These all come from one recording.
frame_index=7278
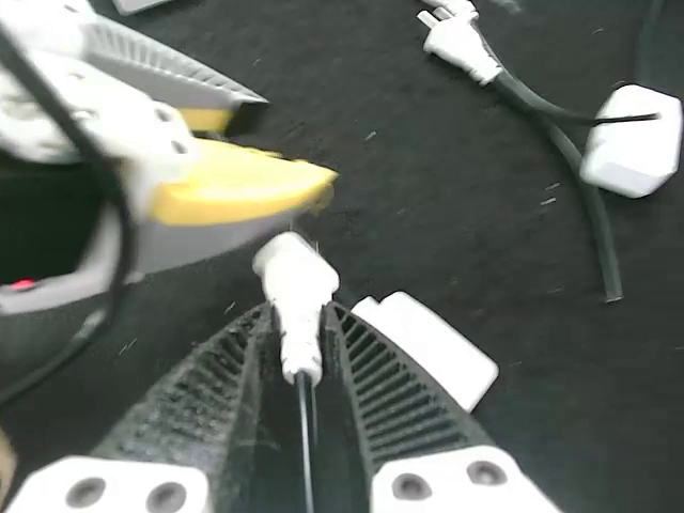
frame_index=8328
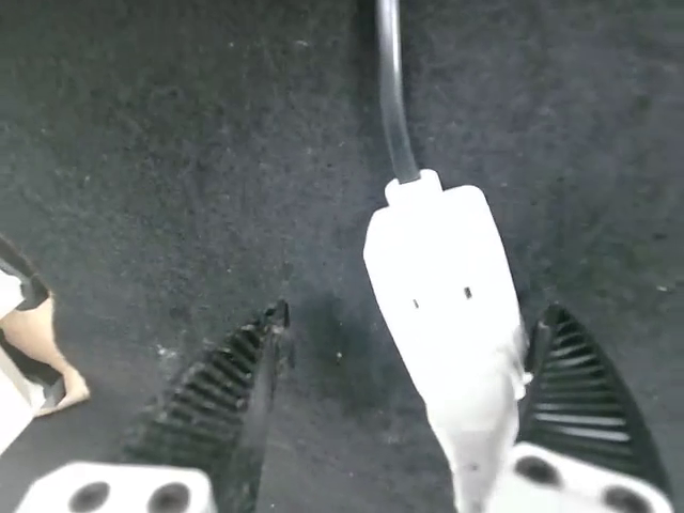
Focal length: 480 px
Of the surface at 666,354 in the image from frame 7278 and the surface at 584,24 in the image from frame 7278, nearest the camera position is the surface at 666,354 in the image from frame 7278.
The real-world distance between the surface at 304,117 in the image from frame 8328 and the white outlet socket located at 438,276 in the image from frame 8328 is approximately 0.050 m.
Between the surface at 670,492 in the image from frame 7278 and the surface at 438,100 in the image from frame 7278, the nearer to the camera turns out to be the surface at 670,492 in the image from frame 7278.
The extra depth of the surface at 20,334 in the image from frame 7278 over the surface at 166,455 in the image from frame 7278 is 0.119 m.
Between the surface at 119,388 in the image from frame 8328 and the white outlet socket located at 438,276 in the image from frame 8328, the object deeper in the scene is the surface at 119,388 in the image from frame 8328.
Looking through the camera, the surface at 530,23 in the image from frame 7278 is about 0.273 m away.
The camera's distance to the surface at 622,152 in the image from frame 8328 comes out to 0.108 m.
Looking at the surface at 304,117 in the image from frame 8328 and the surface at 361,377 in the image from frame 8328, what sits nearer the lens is the surface at 304,117 in the image from frame 8328.
